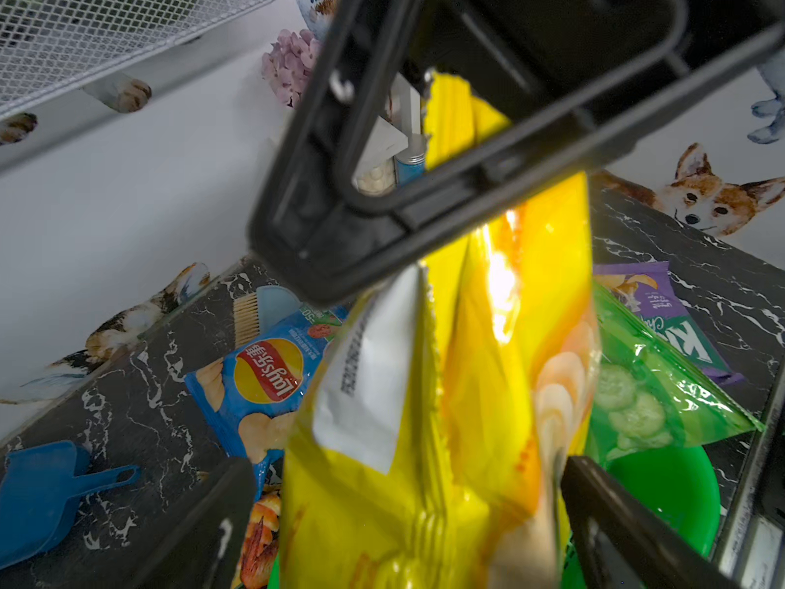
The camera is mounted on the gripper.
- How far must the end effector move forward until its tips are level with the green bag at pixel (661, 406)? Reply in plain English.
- 12.7 cm more.
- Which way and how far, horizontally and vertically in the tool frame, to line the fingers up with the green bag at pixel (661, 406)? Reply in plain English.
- Aligning the claw with the green bag at pixel (661, 406) in gripper coordinates takes 19.6 cm to the right and 10.5 cm down.
